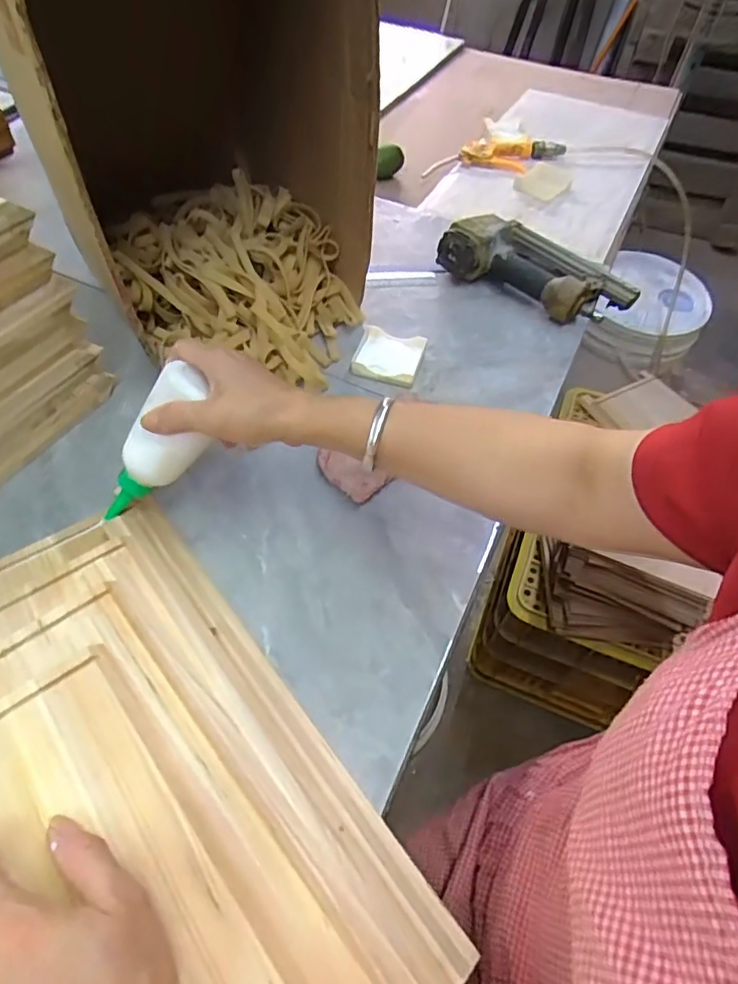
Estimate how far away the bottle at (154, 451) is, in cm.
45.6
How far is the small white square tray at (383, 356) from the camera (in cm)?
66.4
